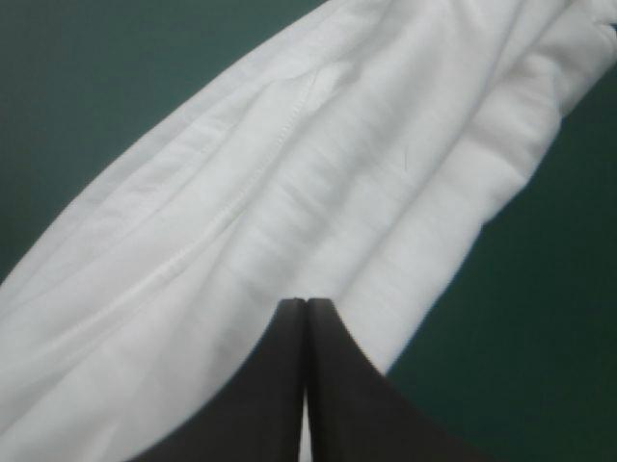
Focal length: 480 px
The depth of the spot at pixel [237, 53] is 0.199 metres.
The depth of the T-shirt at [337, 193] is 0.192 metres.
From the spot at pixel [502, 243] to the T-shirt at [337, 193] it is 0.084 metres.
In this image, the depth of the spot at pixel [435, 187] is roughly 0.209 metres.
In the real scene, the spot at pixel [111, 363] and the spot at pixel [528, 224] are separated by 0.186 metres, point to point.
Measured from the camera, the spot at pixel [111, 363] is 0.169 metres away.
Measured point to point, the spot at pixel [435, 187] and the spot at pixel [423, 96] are 0.039 metres apart.
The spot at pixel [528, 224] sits 0.223 metres from the camera.
